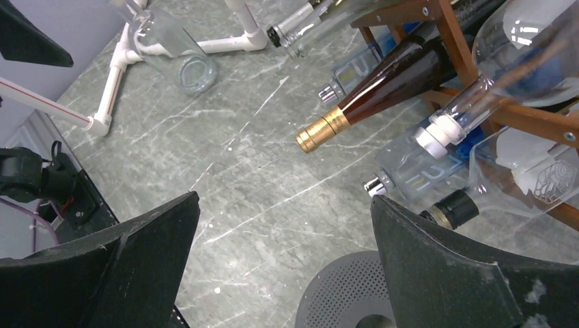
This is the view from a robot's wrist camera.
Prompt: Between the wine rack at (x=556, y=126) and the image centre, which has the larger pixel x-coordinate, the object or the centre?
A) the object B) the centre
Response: A)

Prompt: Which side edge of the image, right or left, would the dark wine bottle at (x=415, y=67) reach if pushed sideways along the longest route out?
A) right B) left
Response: B)

